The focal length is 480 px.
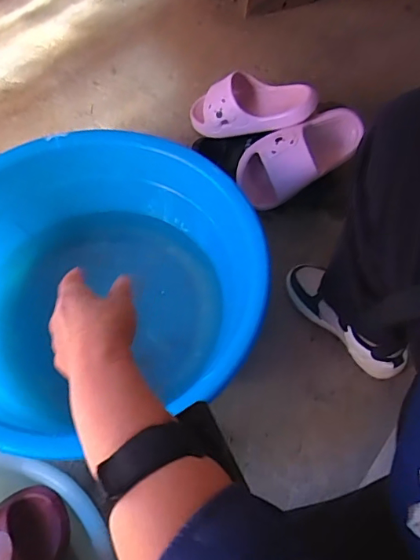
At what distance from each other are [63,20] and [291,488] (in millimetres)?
1086

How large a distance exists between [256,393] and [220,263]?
0.20 m

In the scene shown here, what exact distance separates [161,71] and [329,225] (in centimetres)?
51.4

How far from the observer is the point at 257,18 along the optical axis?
1164mm

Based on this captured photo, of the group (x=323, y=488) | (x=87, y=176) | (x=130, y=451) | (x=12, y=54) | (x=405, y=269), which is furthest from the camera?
(x=12, y=54)

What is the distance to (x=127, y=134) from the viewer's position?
2.327 feet

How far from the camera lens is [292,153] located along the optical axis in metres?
0.77

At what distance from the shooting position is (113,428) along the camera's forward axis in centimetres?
28.1

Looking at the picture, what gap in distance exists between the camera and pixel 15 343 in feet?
2.35

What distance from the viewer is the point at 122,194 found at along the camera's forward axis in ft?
2.54

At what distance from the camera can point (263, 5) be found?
116.4 cm

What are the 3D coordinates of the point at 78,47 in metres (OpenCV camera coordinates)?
(-0.293, -0.521, 1.055)

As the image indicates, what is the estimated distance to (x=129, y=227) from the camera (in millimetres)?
803

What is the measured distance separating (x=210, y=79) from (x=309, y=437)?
31.13 inches

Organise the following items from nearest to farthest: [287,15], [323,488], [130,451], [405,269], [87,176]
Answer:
[130,451] < [405,269] < [323,488] < [87,176] < [287,15]

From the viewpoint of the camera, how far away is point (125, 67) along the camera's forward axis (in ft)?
3.39

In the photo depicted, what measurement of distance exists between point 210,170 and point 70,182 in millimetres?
228

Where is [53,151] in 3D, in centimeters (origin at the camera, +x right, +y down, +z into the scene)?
(-23.1, -19.0, 70.5)

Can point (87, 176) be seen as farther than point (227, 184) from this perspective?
Yes

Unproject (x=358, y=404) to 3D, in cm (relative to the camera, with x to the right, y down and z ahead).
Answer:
(22.0, 18.4, 71.2)

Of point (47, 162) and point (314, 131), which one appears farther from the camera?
point (314, 131)

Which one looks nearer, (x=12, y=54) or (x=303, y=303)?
(x=303, y=303)

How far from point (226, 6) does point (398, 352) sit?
3.201ft
